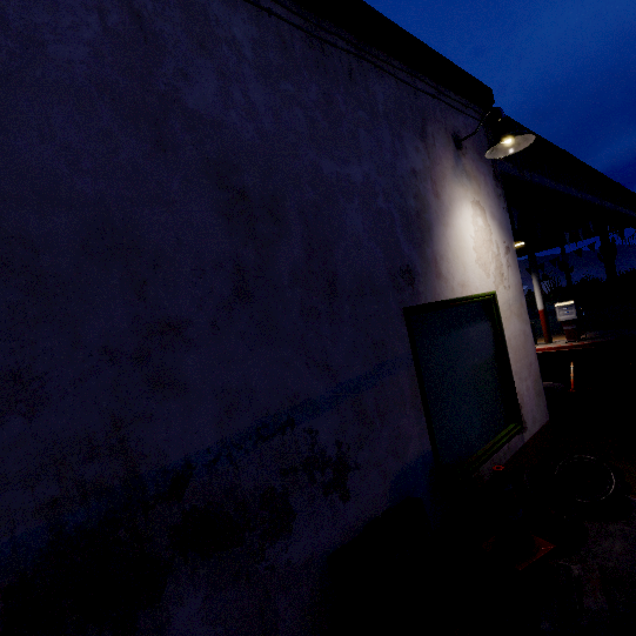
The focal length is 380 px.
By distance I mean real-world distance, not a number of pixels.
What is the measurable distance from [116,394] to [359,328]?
1.55 metres

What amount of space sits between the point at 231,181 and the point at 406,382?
1.87 m

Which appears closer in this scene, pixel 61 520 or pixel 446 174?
pixel 61 520

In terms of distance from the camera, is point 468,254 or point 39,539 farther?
point 468,254

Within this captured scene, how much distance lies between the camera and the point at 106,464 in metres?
1.56

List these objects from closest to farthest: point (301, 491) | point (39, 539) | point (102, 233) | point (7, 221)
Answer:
point (39, 539)
point (7, 221)
point (102, 233)
point (301, 491)

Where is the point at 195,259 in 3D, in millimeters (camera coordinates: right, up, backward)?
(-613, 294, -1957)

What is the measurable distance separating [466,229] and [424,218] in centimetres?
76

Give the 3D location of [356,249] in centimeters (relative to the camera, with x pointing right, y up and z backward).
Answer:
(29, 49, -276)

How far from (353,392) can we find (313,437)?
1.44ft

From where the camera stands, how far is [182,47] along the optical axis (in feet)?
6.96

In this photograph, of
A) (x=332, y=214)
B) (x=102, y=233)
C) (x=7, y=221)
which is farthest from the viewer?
(x=332, y=214)

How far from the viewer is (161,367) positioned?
1.76 metres

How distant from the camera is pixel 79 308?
1599 millimetres

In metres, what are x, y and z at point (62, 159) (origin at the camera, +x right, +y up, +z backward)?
(-1.06, 0.66, -1.66)

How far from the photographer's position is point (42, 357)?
1.49m

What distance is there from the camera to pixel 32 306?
59.2 inches

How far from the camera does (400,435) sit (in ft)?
8.99

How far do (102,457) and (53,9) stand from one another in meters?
1.92

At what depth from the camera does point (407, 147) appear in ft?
11.2

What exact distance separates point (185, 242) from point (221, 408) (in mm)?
851

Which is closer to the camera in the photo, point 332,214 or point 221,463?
point 221,463

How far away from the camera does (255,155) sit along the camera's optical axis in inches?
91.0
